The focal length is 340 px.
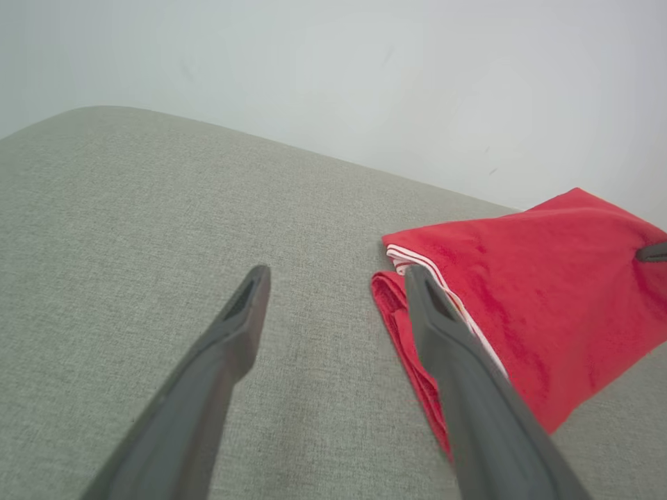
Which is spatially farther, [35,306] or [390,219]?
[390,219]

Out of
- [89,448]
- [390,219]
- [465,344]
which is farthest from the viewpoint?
[390,219]

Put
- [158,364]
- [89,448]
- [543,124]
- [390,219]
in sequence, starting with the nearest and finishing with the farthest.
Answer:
[89,448], [158,364], [390,219], [543,124]

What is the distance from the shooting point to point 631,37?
0.493 meters

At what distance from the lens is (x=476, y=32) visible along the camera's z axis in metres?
0.499

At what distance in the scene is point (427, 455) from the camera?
0.582ft

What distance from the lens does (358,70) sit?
53.5cm

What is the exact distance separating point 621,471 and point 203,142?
44.7 cm

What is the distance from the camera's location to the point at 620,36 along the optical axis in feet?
1.619

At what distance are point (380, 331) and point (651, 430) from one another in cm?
20.6

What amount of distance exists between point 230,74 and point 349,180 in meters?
0.319

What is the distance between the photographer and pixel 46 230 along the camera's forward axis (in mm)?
219

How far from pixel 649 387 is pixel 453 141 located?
460mm

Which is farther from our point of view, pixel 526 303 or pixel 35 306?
pixel 526 303

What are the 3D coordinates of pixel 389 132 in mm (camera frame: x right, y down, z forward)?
(98, -209, 593)

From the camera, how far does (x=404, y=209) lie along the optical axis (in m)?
0.362

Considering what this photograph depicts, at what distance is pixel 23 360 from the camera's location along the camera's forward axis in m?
0.160

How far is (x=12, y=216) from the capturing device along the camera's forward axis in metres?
0.223

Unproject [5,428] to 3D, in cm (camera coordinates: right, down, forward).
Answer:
(-14.5, 7.9, 14.1)

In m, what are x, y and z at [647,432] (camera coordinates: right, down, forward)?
(0.218, 0.127, 0.226)

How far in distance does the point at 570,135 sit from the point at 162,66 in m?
0.713

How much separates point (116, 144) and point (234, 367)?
343 millimetres

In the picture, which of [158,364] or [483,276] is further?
[483,276]
